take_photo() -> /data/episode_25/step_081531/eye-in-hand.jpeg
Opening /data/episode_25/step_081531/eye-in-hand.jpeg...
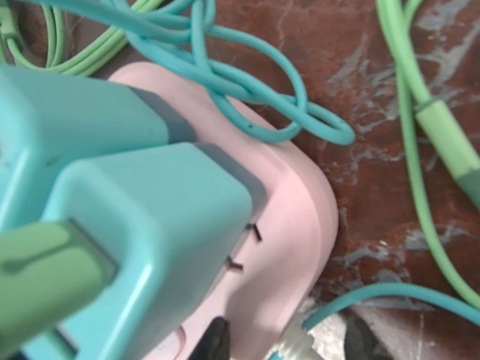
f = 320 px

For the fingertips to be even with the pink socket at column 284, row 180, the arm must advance 1.6 cm.
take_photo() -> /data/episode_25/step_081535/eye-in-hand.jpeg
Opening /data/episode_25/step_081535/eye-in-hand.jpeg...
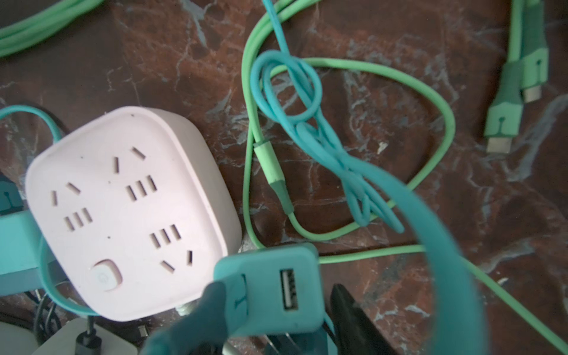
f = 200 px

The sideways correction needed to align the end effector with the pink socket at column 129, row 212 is 7.3 cm left.
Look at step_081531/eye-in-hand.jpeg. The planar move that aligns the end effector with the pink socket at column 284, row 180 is 0.1 cm right and 3.9 cm up.
